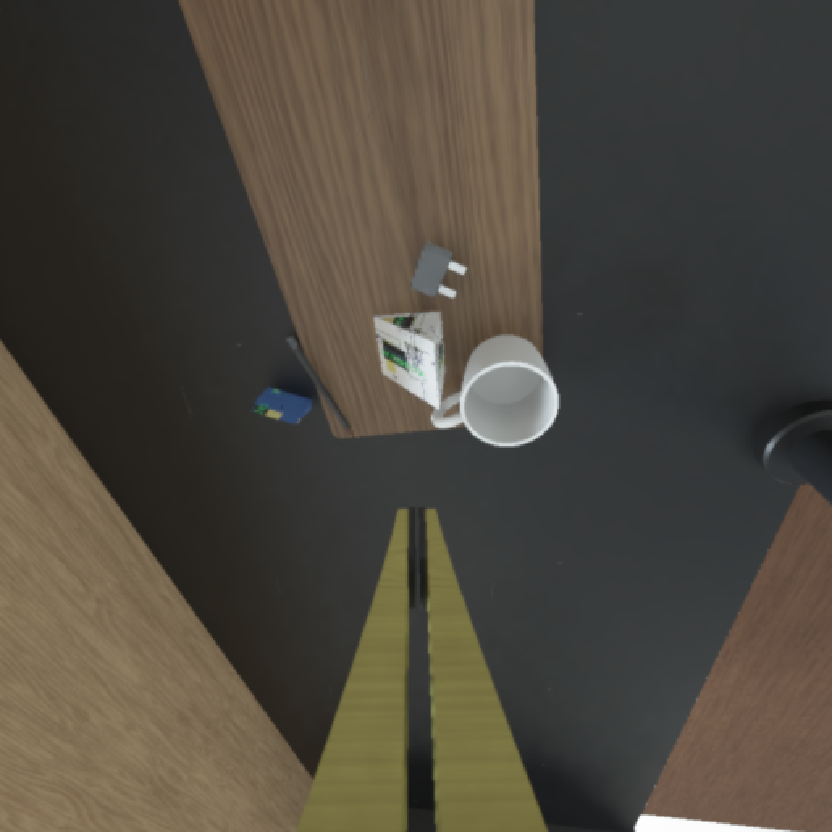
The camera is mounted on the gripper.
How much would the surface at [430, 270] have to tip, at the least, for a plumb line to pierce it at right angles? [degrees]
0 degrees.
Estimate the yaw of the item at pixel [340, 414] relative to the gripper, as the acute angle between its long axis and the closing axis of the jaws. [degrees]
65 degrees.
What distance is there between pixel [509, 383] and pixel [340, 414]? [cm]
18.8 centimetres.
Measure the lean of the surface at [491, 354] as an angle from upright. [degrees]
2 degrees.
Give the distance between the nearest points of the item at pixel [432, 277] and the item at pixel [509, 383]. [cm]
5.2 centimetres.
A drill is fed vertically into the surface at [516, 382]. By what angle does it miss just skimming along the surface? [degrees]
90 degrees.
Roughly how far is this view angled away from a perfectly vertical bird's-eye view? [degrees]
32 degrees.
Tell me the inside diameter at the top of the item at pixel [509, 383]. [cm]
7.7 centimetres.
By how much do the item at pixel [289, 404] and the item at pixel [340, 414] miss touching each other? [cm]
1.8 centimetres.
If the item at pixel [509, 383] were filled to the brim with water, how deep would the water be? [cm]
6.7 centimetres.
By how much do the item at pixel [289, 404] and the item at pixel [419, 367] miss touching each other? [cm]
9.1 centimetres.
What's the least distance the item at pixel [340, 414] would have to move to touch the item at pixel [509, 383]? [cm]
10.9 centimetres.
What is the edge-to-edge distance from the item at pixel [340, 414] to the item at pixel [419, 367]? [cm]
6.4 centimetres.
